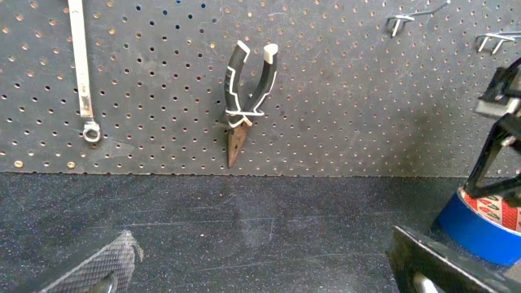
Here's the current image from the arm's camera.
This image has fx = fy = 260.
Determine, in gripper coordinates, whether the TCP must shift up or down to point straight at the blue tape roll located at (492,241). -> down
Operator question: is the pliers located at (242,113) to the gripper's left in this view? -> yes
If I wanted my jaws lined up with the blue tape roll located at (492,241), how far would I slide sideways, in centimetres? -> right 27.2 cm
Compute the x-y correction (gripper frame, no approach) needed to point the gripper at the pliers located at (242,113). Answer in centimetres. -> left 2.8 cm, down 2.7 cm
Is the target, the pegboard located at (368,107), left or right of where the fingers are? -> right
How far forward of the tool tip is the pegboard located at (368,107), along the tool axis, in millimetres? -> 307 mm
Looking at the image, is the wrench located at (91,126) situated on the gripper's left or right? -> left
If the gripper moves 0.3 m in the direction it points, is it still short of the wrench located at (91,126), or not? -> no
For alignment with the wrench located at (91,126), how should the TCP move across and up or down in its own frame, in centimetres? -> left 19.9 cm, down 3.8 cm
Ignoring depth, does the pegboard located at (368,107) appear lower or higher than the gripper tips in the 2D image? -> higher
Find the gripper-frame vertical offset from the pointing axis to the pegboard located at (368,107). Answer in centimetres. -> down 4.4 cm
